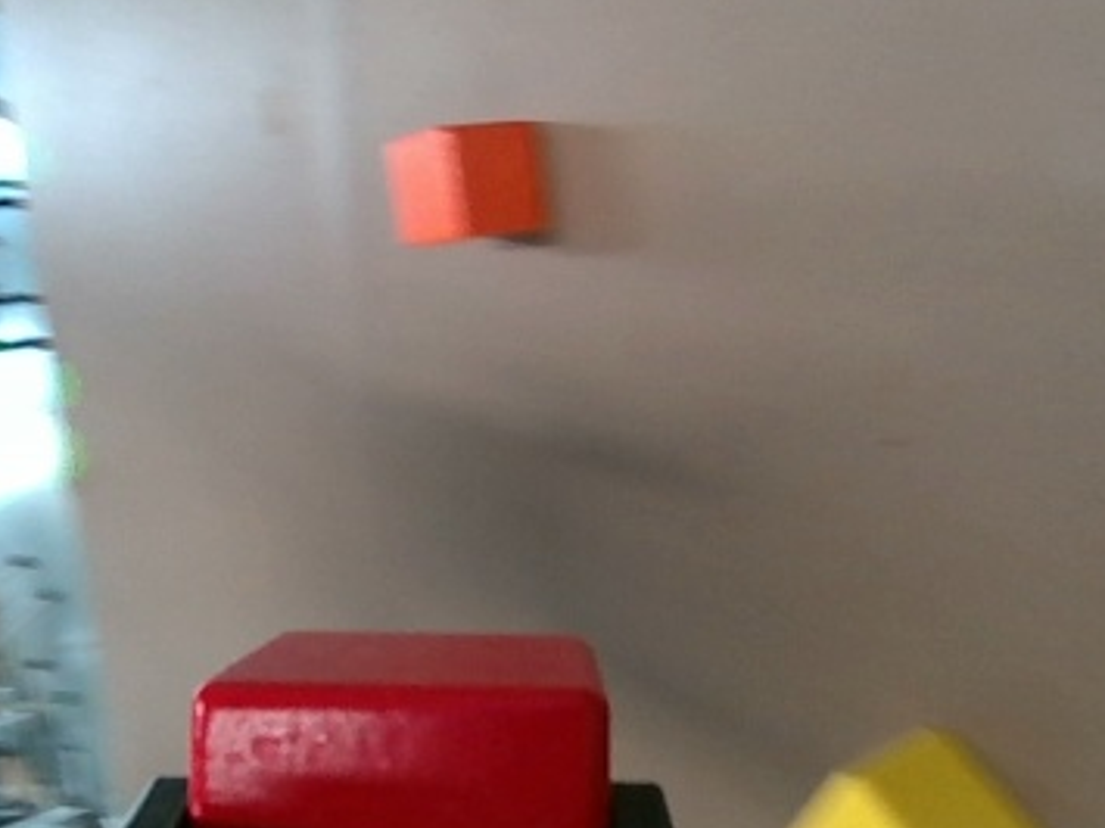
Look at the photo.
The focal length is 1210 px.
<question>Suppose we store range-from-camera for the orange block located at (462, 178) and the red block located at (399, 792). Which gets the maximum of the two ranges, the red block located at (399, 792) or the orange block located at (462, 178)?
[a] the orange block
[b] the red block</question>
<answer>a</answer>
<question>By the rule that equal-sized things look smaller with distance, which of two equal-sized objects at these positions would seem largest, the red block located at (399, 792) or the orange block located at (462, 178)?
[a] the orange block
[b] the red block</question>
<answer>b</answer>
